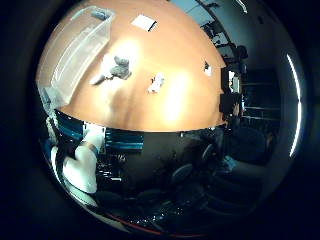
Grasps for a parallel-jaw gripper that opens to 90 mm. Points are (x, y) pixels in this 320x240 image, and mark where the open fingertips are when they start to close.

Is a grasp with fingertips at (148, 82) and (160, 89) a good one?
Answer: Yes

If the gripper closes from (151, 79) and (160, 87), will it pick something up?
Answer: Yes

